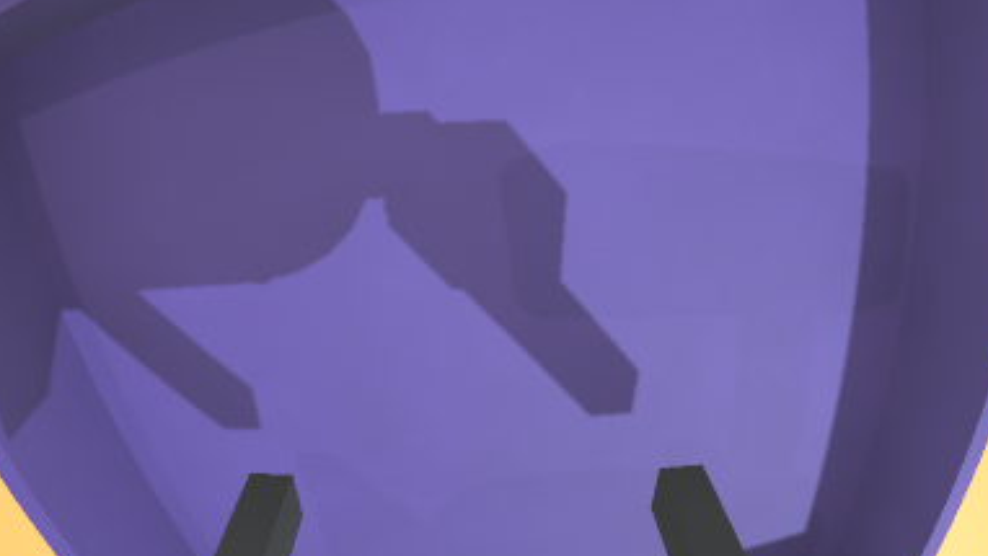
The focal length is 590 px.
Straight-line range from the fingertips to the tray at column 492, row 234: 5 cm.
